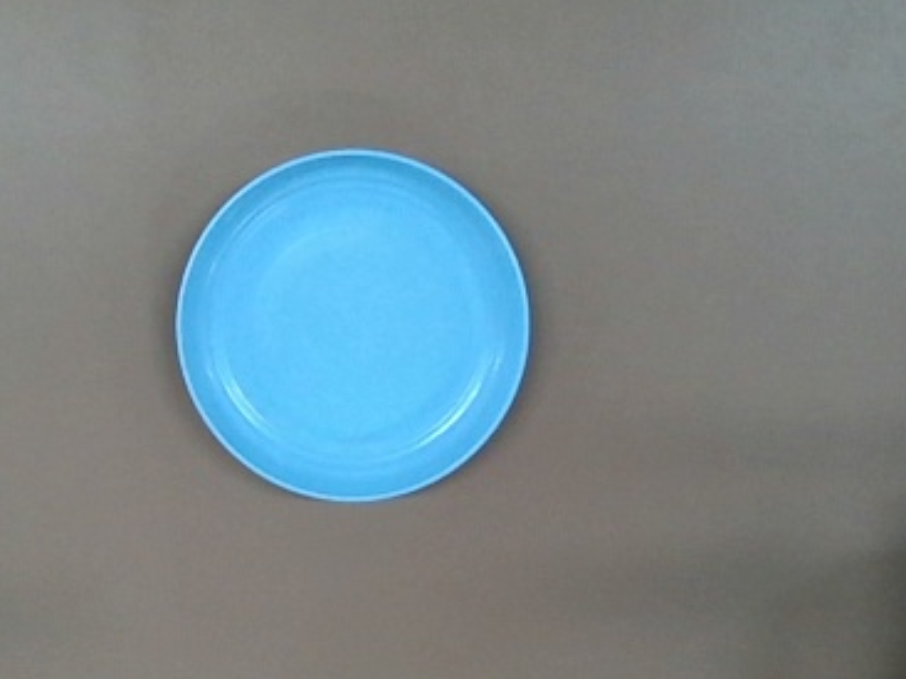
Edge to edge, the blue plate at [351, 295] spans 0.200m.
